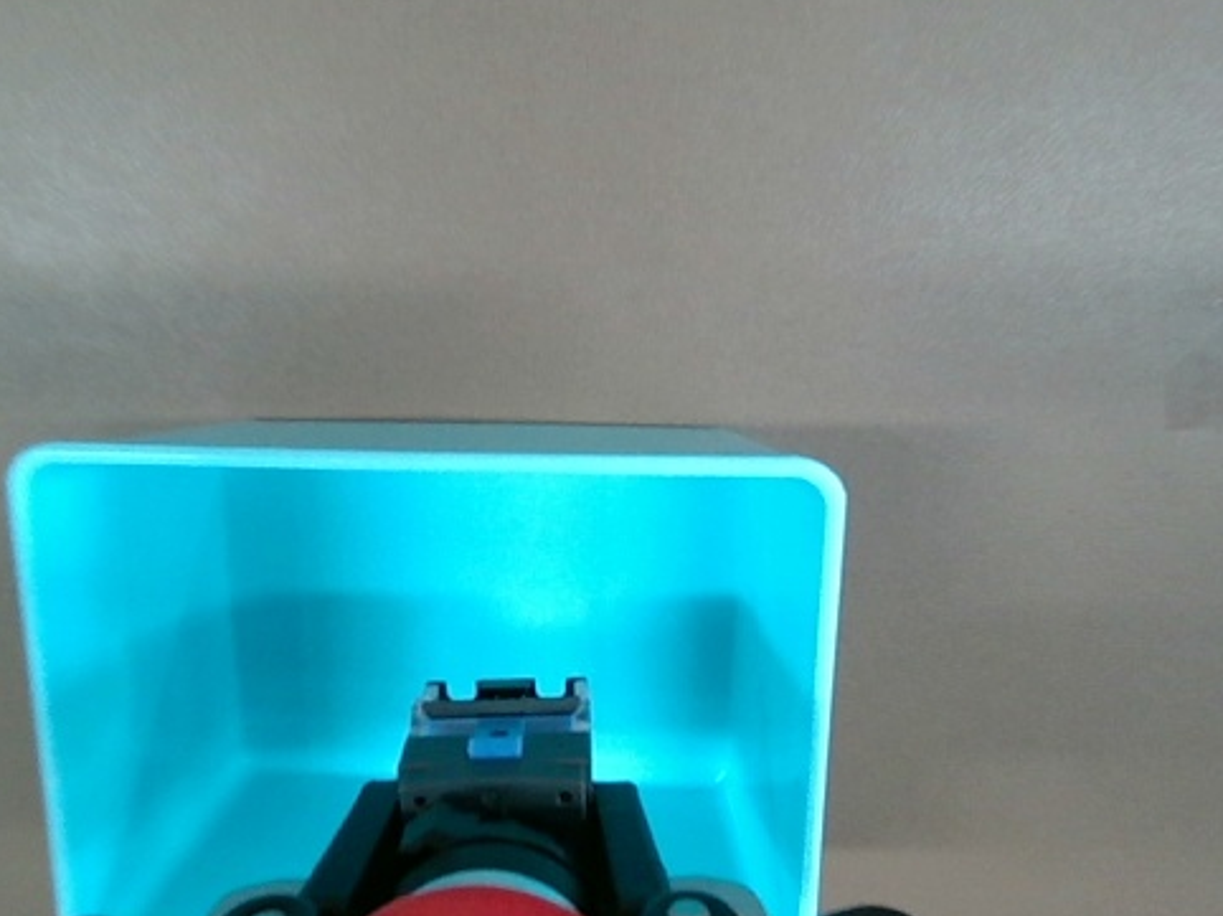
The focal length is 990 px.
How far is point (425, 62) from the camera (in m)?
0.217
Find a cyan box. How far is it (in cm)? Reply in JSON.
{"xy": [247, 595], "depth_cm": 24.3}
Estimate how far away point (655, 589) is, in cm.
23.9
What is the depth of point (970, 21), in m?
0.210
